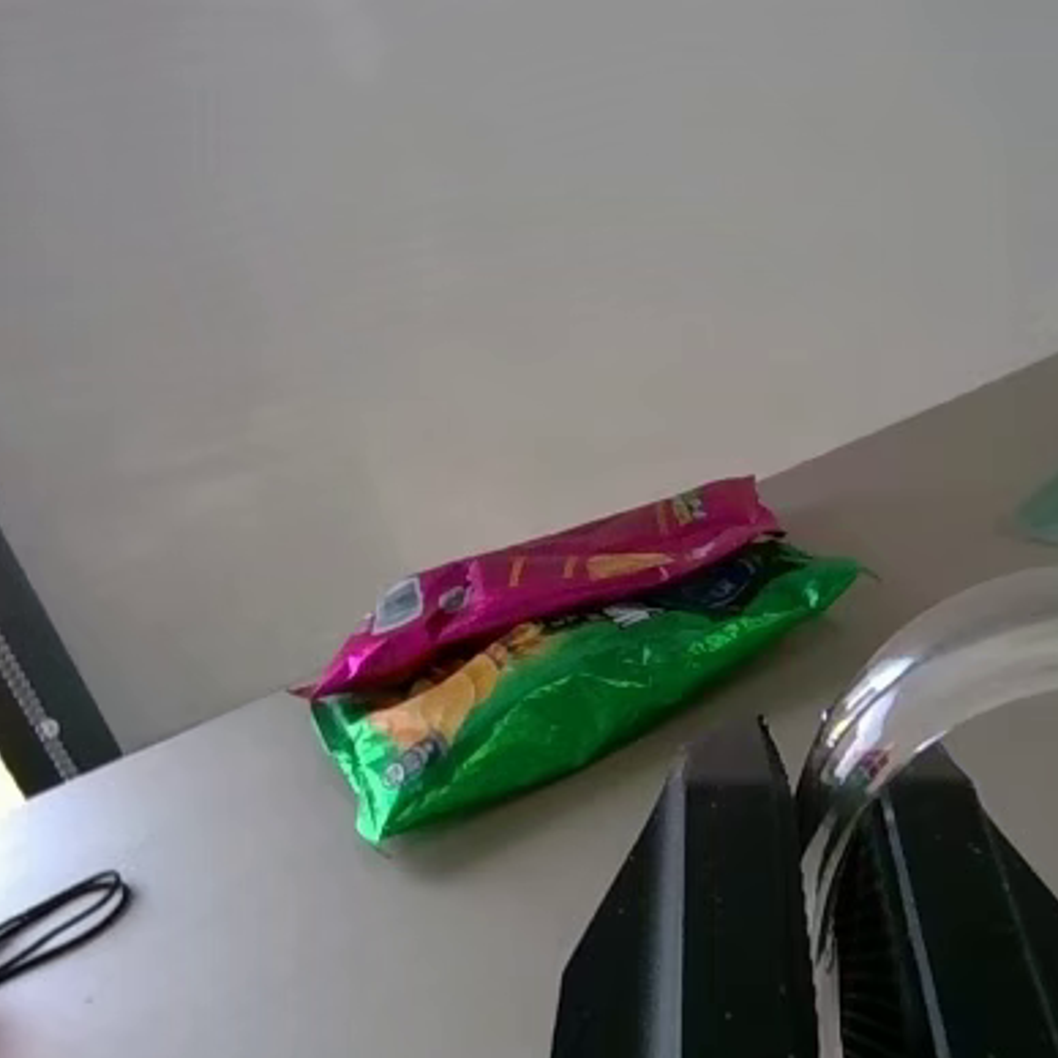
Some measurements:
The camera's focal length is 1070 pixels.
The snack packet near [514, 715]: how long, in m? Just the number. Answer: 0.197
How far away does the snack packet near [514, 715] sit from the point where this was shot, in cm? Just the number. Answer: 36.8
